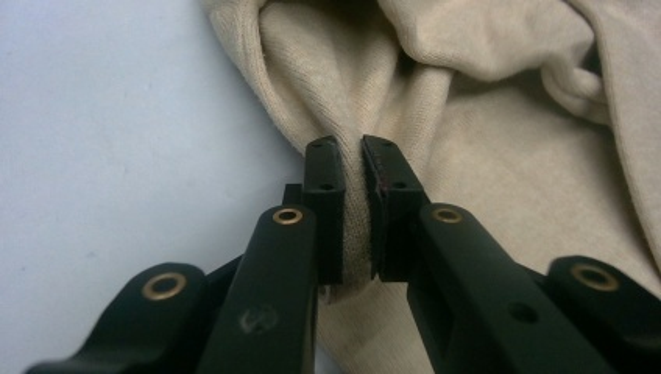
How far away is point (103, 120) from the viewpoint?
0.421 ft

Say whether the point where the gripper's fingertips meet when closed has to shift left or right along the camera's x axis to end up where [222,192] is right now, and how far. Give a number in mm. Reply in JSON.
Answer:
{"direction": "left", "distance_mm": 43}

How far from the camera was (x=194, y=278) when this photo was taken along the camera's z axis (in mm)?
63

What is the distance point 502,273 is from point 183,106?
0.125m

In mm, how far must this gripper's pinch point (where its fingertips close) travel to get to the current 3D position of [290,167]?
27

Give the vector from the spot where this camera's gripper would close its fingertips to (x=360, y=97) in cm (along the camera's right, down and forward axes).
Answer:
(0.5, -2.6, 0.7)

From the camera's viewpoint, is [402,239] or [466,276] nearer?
[466,276]

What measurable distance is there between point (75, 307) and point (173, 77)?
0.302ft

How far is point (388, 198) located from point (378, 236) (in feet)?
0.038

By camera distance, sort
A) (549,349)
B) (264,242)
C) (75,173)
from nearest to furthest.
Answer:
(549,349), (264,242), (75,173)

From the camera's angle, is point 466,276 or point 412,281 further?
point 412,281

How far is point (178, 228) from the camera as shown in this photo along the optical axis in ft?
0.370

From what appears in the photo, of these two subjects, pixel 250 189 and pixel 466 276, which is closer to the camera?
pixel 466 276

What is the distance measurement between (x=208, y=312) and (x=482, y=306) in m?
0.049

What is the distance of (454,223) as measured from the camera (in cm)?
7.7

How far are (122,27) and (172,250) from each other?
0.111 meters

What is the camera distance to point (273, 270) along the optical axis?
0.062m

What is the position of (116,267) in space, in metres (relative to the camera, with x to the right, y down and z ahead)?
(-0.067, 0.025, 0.105)

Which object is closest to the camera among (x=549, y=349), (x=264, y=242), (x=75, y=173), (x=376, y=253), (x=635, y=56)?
(x=549, y=349)

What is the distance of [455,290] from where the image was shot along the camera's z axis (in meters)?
0.061

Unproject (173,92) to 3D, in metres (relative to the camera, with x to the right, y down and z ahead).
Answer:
(-0.064, -0.038, 0.137)

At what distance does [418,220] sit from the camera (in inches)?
3.15

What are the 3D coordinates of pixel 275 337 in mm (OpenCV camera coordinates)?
(-8, 22, 49)

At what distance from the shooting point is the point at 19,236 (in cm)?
10.5

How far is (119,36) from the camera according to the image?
149 millimetres

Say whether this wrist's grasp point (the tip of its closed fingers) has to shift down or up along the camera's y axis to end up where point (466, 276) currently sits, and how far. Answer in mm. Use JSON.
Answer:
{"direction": "down", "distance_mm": 21}
